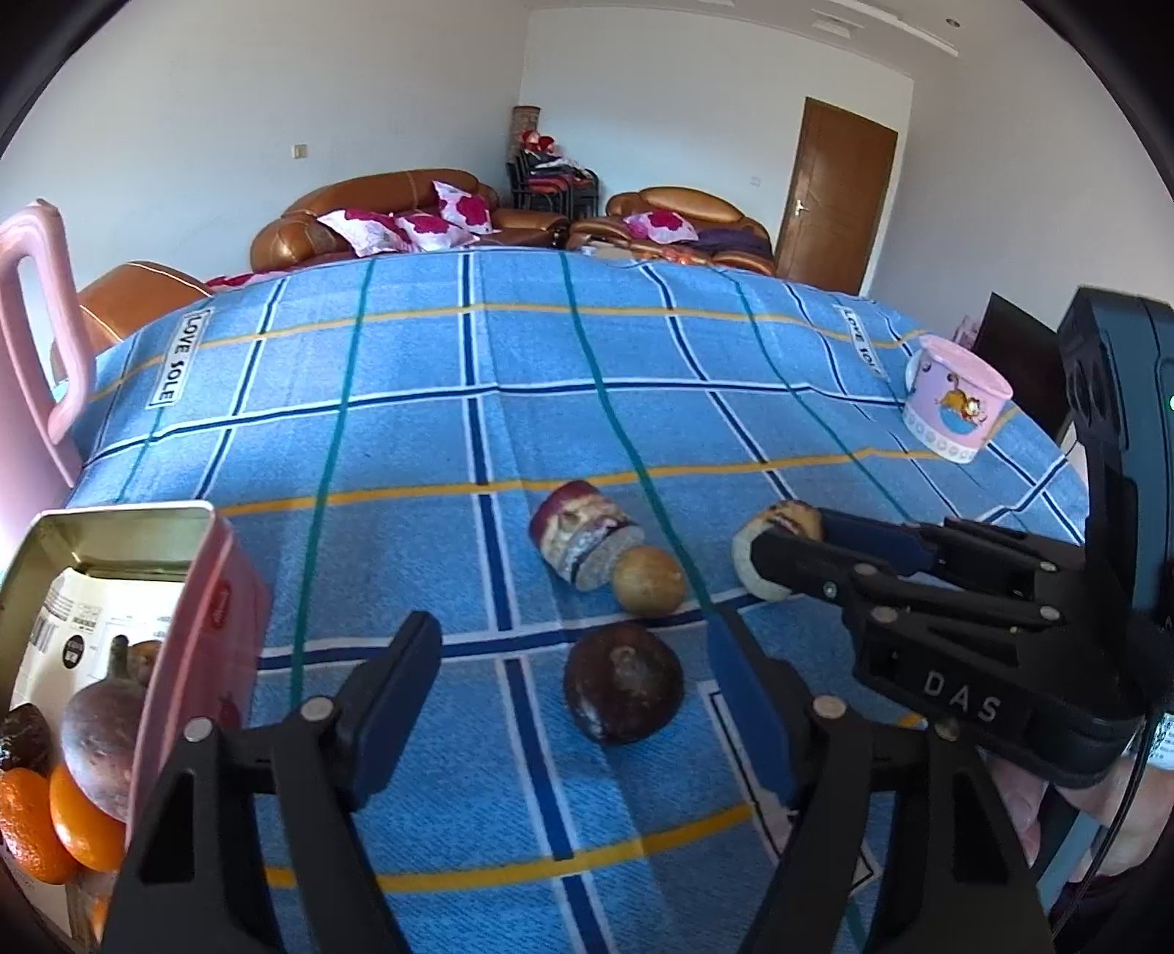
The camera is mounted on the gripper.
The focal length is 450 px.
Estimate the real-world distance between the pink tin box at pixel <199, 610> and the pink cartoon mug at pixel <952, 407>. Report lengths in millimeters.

474

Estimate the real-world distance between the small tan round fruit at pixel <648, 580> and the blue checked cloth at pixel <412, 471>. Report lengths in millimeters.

124

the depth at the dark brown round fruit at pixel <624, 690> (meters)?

0.12

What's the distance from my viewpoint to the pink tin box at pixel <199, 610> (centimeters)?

10

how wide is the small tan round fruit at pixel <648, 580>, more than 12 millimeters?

yes

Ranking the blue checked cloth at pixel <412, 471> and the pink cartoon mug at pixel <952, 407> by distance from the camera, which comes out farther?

pink cartoon mug

